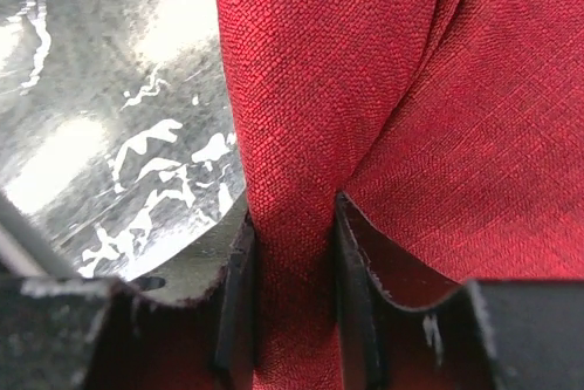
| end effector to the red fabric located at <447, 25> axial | 1.6 centimeters |
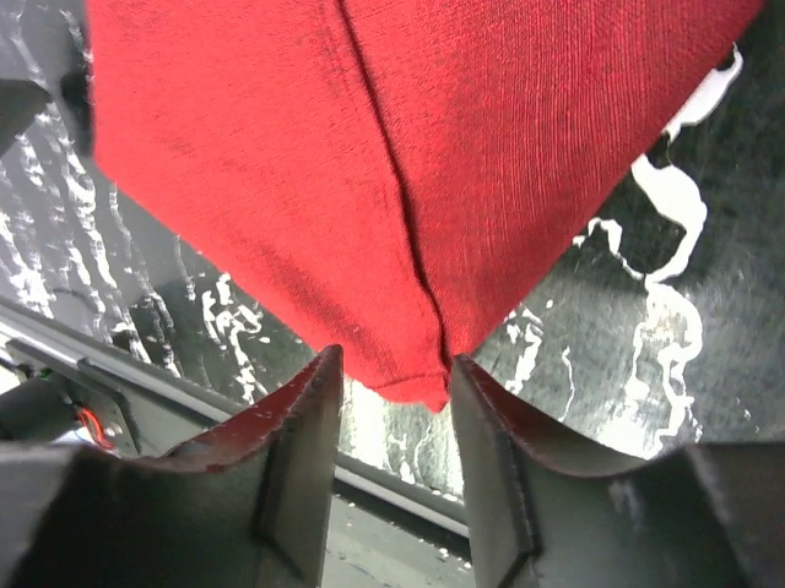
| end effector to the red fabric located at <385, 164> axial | 6.6 centimeters |
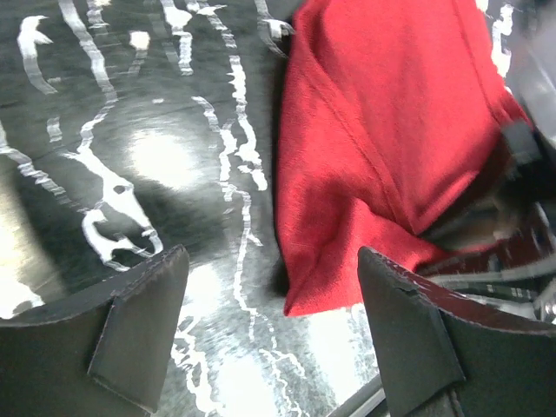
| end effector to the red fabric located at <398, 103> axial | 11.5 centimeters |
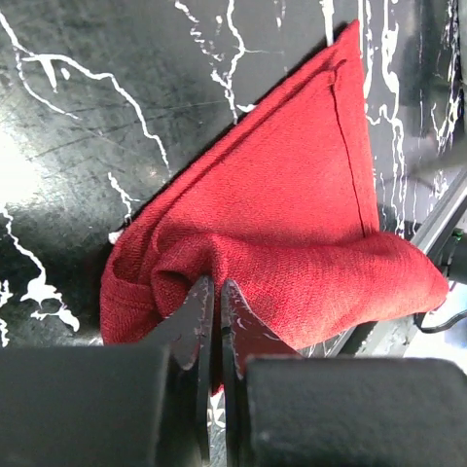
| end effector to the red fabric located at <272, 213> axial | 5.6 centimeters |
